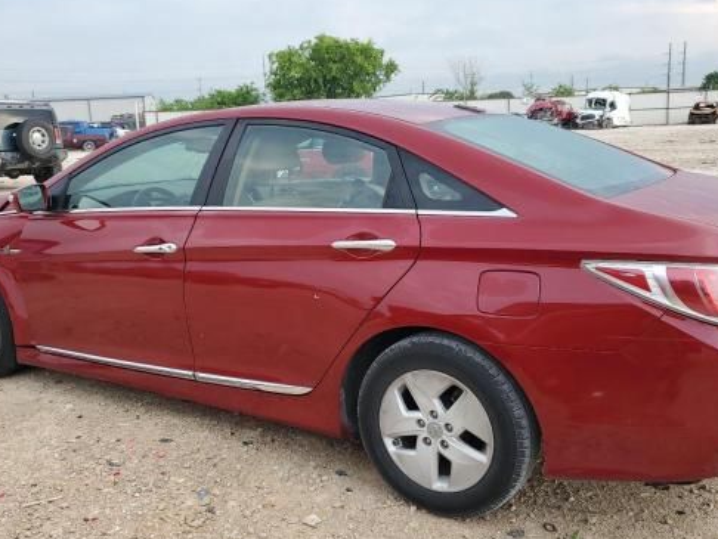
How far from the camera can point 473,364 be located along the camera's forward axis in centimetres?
261

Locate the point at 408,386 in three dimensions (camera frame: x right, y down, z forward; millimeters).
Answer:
(179, 422, 2793)

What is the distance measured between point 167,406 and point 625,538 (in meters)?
2.30

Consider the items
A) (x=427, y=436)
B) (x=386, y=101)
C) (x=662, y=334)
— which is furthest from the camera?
(x=386, y=101)

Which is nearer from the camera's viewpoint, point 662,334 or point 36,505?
point 662,334

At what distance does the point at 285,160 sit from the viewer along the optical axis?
10.8 ft

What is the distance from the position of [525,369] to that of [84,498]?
182cm

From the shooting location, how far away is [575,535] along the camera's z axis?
2726 mm

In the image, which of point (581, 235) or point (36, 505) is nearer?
point (581, 235)

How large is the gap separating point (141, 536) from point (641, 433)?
178cm

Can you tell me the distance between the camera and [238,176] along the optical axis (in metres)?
3.37

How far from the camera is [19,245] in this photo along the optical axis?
4046mm

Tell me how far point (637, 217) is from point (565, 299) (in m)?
0.34

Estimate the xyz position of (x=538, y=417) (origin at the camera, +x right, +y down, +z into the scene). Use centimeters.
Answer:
(60, 49, 257)

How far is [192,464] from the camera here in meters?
3.33

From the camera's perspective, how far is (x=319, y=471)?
324 cm

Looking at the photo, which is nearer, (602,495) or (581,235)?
(581,235)

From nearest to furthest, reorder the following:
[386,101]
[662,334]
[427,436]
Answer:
[662,334] < [427,436] < [386,101]

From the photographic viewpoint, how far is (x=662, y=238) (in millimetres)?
2382

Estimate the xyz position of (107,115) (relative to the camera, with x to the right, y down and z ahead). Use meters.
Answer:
(-23.75, -14.47, 73.75)

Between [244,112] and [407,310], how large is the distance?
1324 millimetres

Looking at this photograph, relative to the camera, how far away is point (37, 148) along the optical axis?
52.8ft

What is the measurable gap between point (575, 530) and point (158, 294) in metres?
2.00
